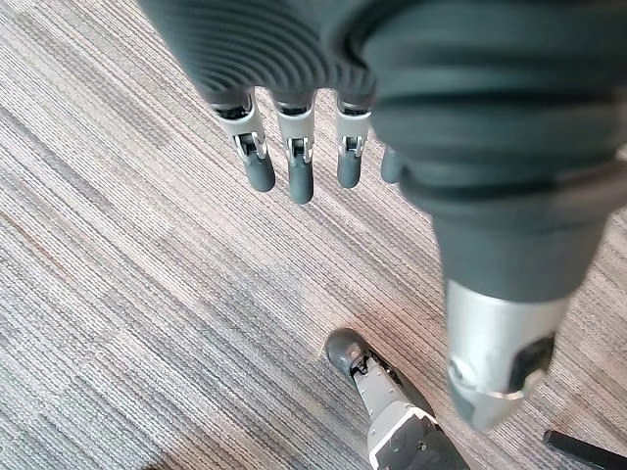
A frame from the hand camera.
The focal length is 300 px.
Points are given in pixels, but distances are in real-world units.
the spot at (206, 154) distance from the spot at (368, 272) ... 34.1 cm
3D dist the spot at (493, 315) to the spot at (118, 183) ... 57.4 cm
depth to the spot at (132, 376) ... 43.7 cm
